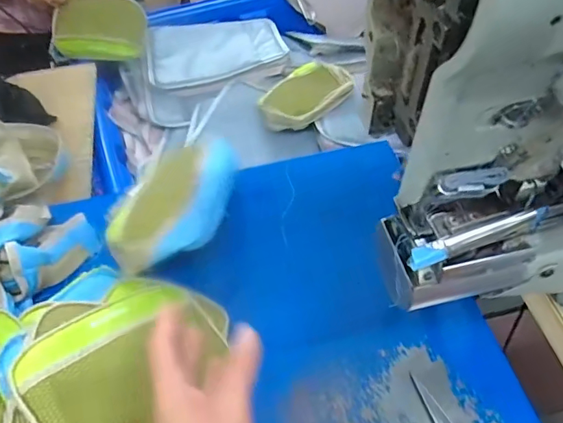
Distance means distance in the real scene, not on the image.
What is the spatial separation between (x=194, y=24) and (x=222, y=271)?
81.9cm

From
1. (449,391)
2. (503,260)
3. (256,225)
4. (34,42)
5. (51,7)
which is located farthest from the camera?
(34,42)

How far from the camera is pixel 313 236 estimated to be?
625 millimetres

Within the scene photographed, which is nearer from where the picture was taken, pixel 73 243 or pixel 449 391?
pixel 449 391

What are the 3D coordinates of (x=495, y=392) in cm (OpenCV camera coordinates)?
(22.5, 19.0, 49.6)

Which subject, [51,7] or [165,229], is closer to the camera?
[165,229]

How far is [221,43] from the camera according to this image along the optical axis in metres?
1.093

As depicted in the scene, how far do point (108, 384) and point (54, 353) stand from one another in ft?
0.184

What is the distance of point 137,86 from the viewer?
1.047m

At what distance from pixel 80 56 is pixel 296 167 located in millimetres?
564

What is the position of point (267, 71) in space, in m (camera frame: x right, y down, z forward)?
(-0.030, -0.303, 1.026)

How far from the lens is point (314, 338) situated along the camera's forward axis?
1.773ft

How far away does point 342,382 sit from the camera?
508 mm

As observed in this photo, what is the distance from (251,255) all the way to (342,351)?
0.166m

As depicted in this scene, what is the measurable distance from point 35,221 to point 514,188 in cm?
54.4

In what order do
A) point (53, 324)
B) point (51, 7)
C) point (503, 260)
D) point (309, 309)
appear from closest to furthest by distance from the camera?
point (503, 260), point (53, 324), point (309, 309), point (51, 7)

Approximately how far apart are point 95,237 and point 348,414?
38.5 centimetres

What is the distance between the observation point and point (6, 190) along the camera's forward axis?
618 mm

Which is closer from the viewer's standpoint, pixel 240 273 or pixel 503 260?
pixel 503 260

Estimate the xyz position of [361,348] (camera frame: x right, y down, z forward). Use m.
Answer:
(0.090, 0.154, 0.531)

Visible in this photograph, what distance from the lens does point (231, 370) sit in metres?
0.320

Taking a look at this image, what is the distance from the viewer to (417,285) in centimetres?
30.3

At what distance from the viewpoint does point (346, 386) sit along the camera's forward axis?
1.658 feet
